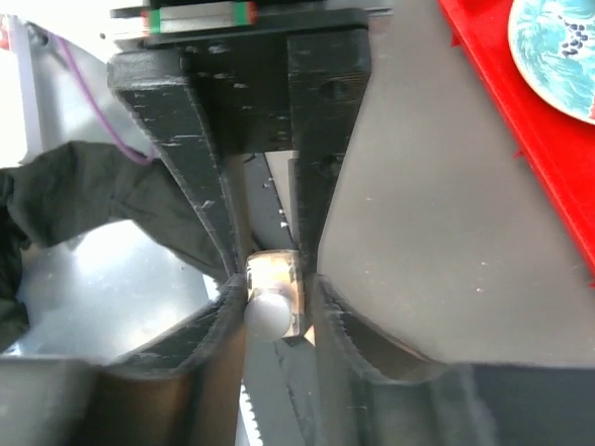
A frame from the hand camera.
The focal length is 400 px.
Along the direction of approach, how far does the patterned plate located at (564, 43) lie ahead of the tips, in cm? 32.2 centimeters.
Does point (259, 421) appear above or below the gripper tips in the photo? Below.
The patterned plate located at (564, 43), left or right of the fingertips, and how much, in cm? Right: 28.5 centimeters.
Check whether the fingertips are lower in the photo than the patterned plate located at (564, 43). Yes.
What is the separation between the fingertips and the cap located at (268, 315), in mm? 25 millimeters.
